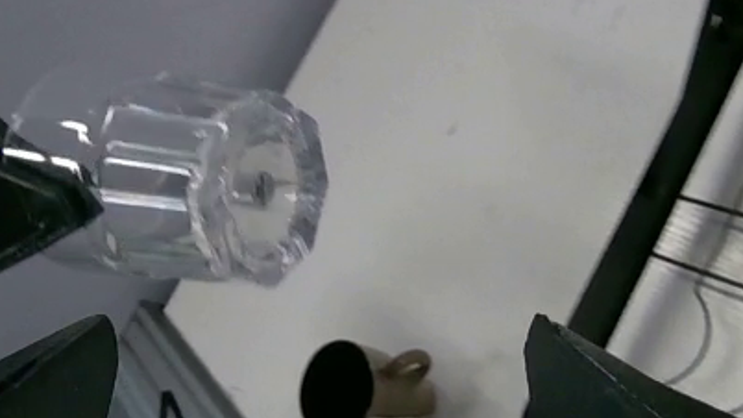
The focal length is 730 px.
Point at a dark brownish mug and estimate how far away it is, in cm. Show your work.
Pixel: (348, 405)
Edge pixels: (302, 391), (433, 391)
Size in pixels = 433 − 302 = 131 px
Real size ≈ 9.2 cm
Depth = focal length × real size ÷ size in pixels = 730 × 9.2 ÷ 131 = 51.3 cm
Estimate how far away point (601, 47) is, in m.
0.515
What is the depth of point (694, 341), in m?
0.421
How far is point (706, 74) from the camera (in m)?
0.396
